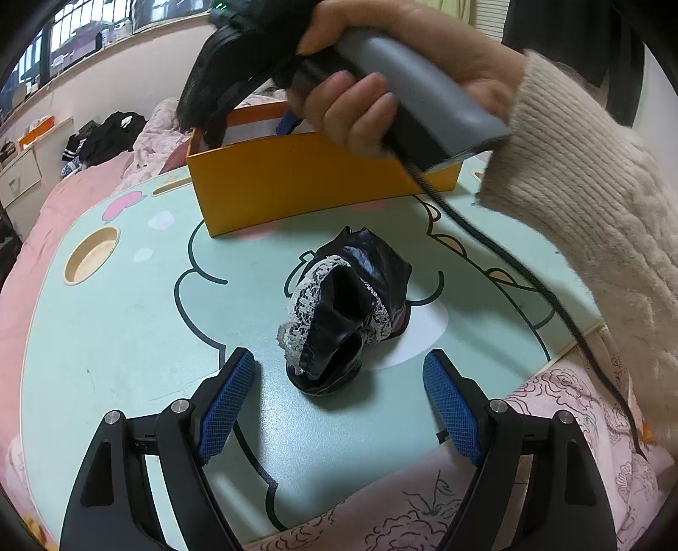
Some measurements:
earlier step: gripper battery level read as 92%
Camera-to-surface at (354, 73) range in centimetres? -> 10.5 cm or so.
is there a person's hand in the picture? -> yes, a hand is reaching in from the upper right.
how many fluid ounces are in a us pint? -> there are 16 us fluid ounces in a us pint.
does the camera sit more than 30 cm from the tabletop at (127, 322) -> no
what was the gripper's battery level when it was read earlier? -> it was 92%.
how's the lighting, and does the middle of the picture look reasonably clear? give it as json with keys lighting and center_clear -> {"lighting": "bright indoor light", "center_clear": true}
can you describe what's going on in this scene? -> a hand in a cream knit sleeve is holding a black and grey handheld device with a cable over a pale green table with cartoon-like line drawings on it. a crumpled shiny black item with white lace trim sits in the middle, between two gripper fingers with blue pads, and there's an orange-yellow box behind it. the table seems to be standing on a bed with pink bedding.
